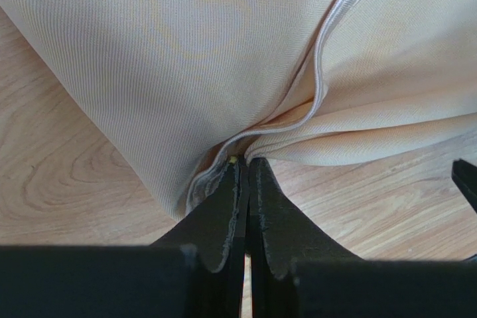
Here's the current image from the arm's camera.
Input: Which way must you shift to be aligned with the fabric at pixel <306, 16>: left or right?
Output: right
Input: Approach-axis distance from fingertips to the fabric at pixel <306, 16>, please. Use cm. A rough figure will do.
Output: 3
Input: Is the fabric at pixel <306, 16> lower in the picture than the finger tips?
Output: no
